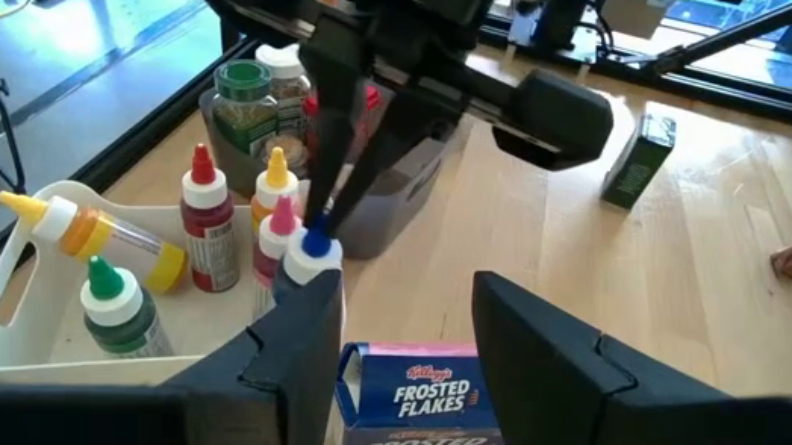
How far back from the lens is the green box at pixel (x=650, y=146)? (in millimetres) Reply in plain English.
Along the camera's viewing axis, the green box at pixel (x=650, y=146) is 448 millimetres out.
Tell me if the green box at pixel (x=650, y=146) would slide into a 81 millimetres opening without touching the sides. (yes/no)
yes
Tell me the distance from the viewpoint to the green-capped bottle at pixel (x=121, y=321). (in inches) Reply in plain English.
The green-capped bottle at pixel (x=121, y=321) is at a depth of 10.0 inches.
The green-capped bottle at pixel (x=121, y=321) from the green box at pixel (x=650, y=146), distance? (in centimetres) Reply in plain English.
Measured in 3D, the distance from the green-capped bottle at pixel (x=121, y=321) to the green box at pixel (x=650, y=146) is 45.1 centimetres.
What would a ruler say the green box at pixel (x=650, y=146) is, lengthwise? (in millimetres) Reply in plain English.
The estimate for the length of the green box at pixel (x=650, y=146) is 93 millimetres.
